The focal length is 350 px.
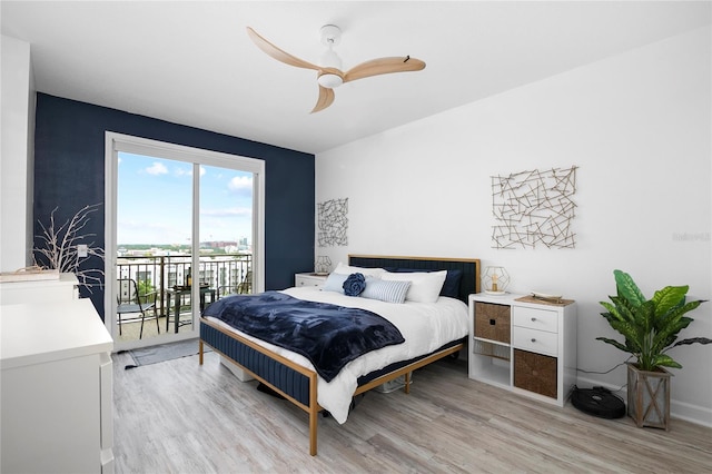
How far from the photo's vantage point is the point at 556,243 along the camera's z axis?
10.4 feet

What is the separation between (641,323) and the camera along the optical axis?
93.4 inches

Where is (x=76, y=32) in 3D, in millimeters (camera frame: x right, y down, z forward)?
(-2019, -1473, 2531)

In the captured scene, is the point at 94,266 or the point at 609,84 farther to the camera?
the point at 94,266

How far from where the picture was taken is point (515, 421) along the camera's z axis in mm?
2506

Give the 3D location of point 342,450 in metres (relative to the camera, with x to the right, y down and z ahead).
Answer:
(-0.09, 1.31, 2.16)

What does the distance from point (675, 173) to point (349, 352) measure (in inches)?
106

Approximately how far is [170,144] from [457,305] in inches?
153

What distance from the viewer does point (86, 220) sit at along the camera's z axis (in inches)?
149

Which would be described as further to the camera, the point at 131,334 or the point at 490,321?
the point at 131,334

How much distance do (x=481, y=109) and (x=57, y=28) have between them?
366 centimetres

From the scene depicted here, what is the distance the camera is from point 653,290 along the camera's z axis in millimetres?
2652

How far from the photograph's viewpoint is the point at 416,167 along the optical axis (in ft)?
14.3

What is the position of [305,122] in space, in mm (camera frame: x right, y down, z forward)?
(-632, -1423, 4379)

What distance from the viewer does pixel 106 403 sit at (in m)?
0.96

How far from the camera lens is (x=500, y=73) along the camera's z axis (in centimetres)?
312

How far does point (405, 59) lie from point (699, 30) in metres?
2.16

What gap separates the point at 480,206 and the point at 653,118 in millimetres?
1537

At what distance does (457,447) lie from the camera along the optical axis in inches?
85.8

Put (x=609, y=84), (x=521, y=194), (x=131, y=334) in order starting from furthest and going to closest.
1. (x=131, y=334)
2. (x=521, y=194)
3. (x=609, y=84)

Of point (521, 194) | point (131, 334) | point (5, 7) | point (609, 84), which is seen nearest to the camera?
point (5, 7)

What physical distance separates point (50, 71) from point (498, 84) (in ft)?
13.3
